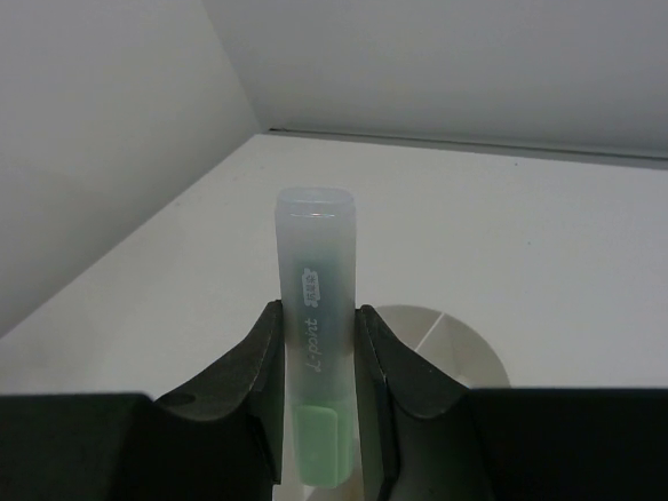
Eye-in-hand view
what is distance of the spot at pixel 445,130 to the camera That's 67.0 cm.
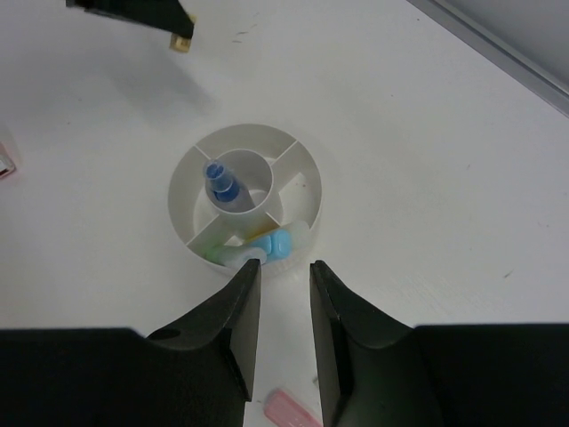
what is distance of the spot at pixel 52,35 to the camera That's 52.6 cm.
